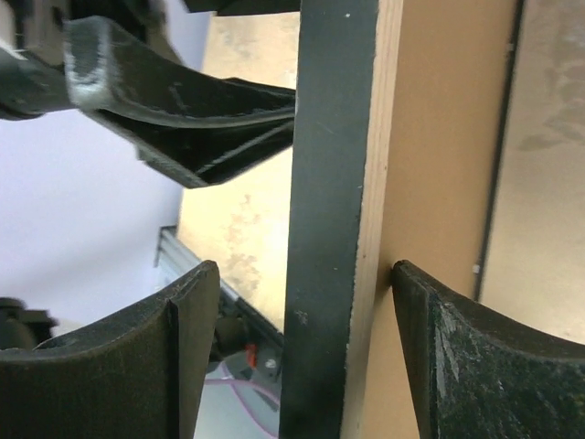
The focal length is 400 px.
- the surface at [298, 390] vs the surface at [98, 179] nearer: surface at [298, 390]
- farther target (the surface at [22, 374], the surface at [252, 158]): surface at [252, 158]
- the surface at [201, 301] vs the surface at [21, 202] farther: surface at [21, 202]
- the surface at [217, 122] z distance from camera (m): 0.13
